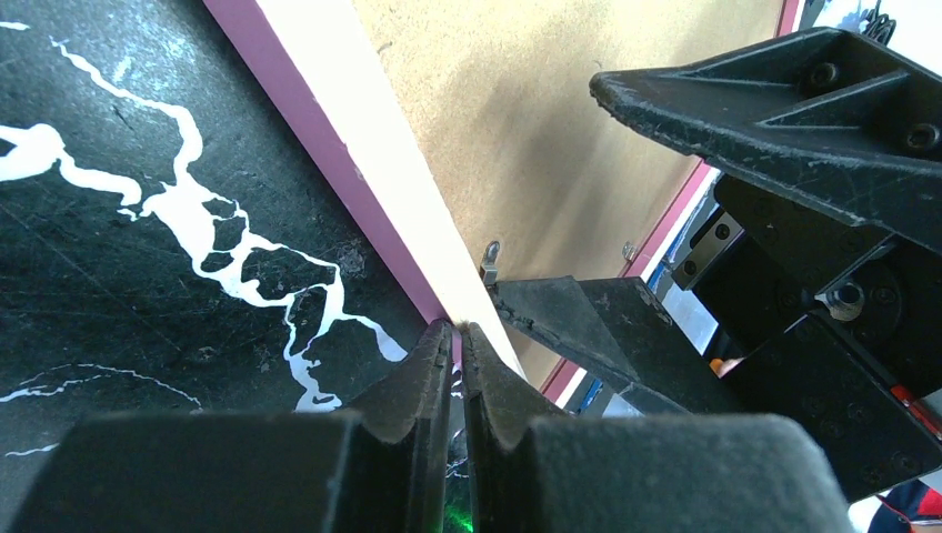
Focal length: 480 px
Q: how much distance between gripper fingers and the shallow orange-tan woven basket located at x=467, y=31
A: can't see any shallow orange-tan woven basket
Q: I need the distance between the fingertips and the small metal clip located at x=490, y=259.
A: approximately 1.1 inches
